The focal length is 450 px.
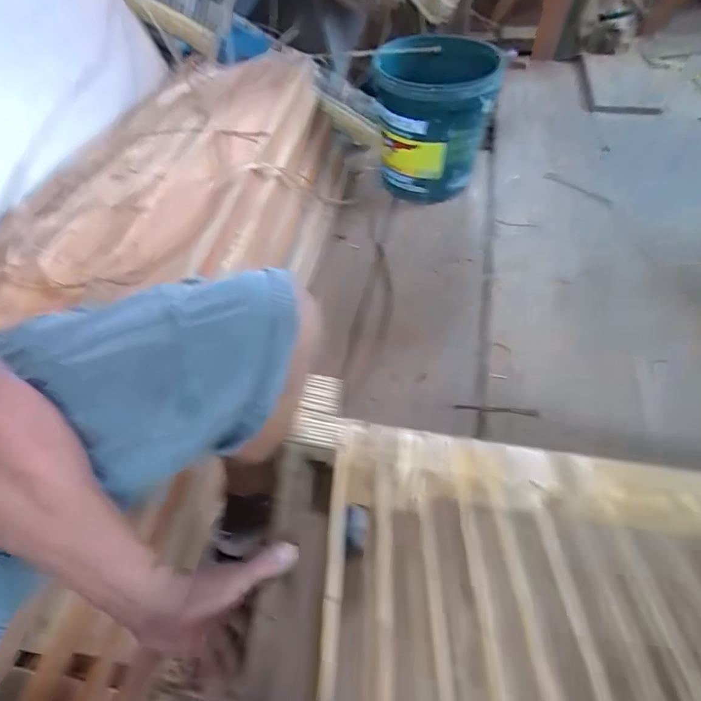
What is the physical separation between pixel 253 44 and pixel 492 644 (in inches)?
50.81

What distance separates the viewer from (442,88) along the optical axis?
1.029 meters

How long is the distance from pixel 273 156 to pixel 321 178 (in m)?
0.163

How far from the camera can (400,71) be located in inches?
44.12

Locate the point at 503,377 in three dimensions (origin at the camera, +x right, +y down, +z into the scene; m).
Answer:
(0.304, 0.050, 0.906)

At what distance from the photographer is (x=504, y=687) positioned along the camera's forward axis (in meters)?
0.489

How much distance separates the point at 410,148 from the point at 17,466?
3.654 ft

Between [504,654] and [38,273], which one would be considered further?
[38,273]

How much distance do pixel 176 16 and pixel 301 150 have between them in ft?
1.395

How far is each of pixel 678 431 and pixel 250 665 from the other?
923 millimetres

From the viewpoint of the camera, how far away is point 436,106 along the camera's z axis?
1.039 metres

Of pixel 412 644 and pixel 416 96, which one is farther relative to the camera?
pixel 416 96

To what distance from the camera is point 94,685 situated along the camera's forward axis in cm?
49.7

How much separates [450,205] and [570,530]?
1010mm

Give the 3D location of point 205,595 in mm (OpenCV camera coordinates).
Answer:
(-117, 195, 369)

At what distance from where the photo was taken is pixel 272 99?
102.8 cm

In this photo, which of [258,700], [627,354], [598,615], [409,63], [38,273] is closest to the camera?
[258,700]

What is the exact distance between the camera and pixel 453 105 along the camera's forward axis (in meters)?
1.040

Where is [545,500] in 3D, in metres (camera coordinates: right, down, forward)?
(0.226, 0.172, 0.536)

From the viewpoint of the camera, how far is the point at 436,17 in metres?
1.489

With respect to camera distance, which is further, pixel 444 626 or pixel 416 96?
pixel 416 96

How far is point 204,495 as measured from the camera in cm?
67.7

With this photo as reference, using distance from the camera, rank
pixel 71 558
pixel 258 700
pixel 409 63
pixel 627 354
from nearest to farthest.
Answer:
pixel 71 558 → pixel 258 700 → pixel 627 354 → pixel 409 63
